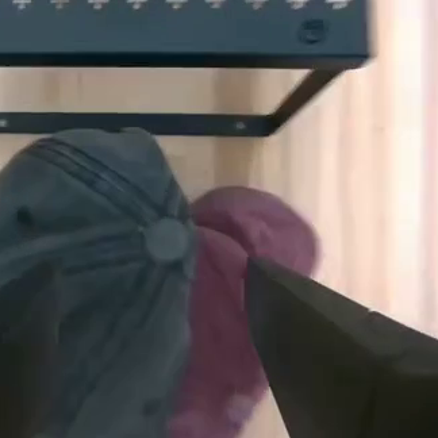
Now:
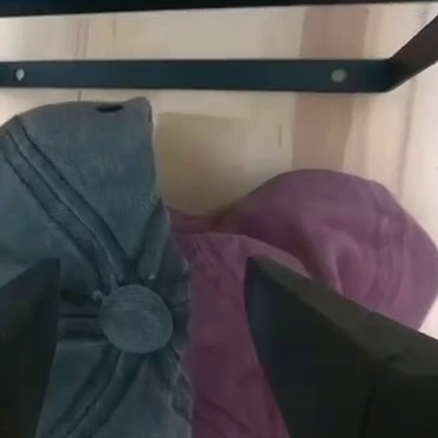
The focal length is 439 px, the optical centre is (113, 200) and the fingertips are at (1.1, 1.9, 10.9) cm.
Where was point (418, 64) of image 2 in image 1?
[285, 117]
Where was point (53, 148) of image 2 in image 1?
[92, 150]
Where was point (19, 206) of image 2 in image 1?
[65, 189]
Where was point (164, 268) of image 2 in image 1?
[181, 211]
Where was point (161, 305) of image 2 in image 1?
[182, 229]
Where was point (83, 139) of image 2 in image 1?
[113, 145]
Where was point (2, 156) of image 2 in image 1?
[43, 160]
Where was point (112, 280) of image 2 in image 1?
[148, 219]
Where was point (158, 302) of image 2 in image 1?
[181, 227]
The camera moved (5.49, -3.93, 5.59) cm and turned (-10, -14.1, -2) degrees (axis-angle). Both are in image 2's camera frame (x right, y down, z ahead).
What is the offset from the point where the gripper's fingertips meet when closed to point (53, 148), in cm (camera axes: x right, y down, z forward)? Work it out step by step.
Match in image 1: (92, 150)
Lens distortion: small
Corrected for the turn = (92, 150) rotated by (10, 14.1, 2) degrees = (206, 69)
Parallax in x = 206 - 53 = 153 px
Pixels from centre = 206 - 113 = 93 px
Depth = (focal length * move right - pixels from centre * move ahead) / parallax = (439 * 5.49 - 93 * 5.59) / 153 = (2410.11 - 519.87) / 153 = 1890.24 / 153 = 12.4 cm
Right of the camera = (x - centre x) * depth / focal length = (53 - 113) * 12.4 / 439 = -1.7 cm
Down from the camera = (y - centre y) * depth / focal length = (148 - 200) * 12.4 / 439 = -1.5 cm
From the fingertips = (right, down, depth) - fingertips = (-1.7, -1.5, 12.4) - (1.1, 1.9, 10.9) = (-2.8, -3.4, 1.5) cm
Between the fingers? no
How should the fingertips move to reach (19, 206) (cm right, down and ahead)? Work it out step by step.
Match in image 1: (65, 189)
Lens distortion: small
Corrected for the turn = (65, 189) rotated by (10, 14.1, 2) degrees = (176, 111)
Parallax in x = 176 - 19 = 157 px
Pixels from centre = 176 - 113 = 63 px
Depth = (focal length * move right - pixels from centre * move ahead) / parallax = (439 * 5.49 - 63 * 5.59) / 157 = (2410.11 - 352.17) / 157 = 2057.94 / 157 = 13.1 cm
Right of the camera = (x - centre x) * depth / focal length = (19 - 113) * 13.1 / 439 = -2.8 cm
Down from the camera = (y - centre y) * depth / focal length = (206 - 200) * 13.1 / 439 = 0.2 cm
From the fingertips = (right, down, depth) - fingertips = (-2.8, 0.2, 13.1) - (1.1, 1.9, 10.9) = (-3.9, -1.7, 2.2) cm
Between the fingers? no
